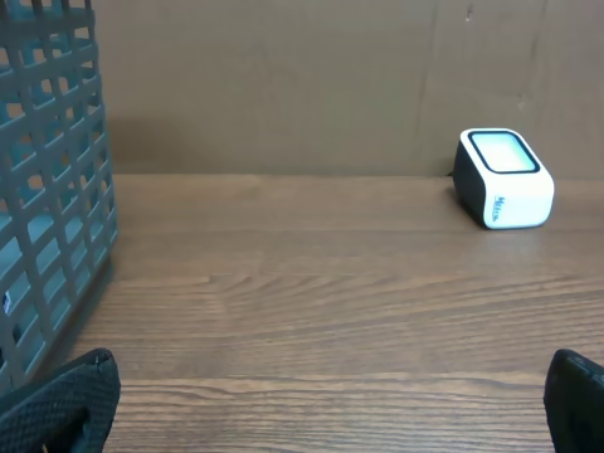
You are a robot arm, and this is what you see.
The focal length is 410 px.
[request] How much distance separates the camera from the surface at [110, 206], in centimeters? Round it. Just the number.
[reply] 38
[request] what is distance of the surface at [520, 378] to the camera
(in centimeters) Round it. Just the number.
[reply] 30
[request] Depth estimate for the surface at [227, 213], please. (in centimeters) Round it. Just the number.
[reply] 51
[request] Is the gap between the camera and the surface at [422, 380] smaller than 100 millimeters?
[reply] nope
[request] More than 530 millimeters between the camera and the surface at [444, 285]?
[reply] nope
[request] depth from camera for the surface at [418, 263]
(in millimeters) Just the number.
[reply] 423
